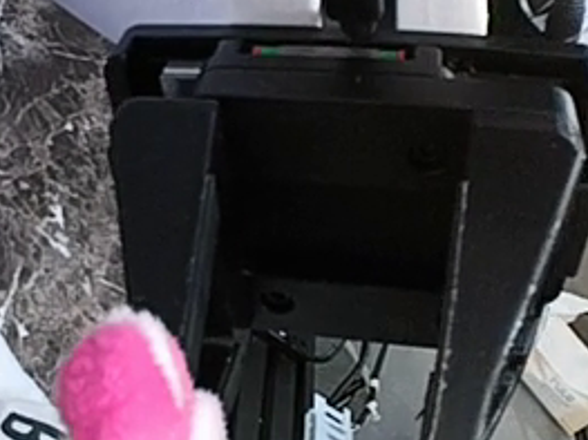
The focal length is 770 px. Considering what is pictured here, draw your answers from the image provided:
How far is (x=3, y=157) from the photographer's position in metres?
0.483

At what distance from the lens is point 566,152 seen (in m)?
0.125

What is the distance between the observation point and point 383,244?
0.529 ft

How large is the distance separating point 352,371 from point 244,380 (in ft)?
0.436

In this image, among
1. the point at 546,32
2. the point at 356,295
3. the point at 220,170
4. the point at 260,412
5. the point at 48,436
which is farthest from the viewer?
the point at 260,412

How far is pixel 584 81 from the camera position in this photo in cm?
14.3

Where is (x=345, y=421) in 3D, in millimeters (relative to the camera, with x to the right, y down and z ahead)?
(42, 152, 575)

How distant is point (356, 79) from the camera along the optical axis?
0.463 ft

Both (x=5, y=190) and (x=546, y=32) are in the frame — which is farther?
(x=5, y=190)

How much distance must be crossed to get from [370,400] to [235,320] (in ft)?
1.562

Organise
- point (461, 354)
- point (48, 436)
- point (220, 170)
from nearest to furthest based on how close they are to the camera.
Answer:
point (461, 354) → point (220, 170) → point (48, 436)

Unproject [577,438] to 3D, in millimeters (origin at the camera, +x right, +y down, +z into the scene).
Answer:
(367, 268, 905)

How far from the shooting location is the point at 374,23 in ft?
0.504

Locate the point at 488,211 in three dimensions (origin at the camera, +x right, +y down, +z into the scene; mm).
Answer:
(31, -1, 122)

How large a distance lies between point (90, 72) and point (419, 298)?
0.524m

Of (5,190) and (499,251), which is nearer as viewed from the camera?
(499,251)

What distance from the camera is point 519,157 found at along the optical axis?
0.125 metres

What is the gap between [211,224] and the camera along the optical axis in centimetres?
13.1

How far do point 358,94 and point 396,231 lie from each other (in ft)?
0.112

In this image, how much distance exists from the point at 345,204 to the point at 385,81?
1.07 inches

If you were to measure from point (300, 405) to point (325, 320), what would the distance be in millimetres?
389

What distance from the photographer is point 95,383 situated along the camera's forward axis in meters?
0.069

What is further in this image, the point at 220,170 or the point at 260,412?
the point at 260,412
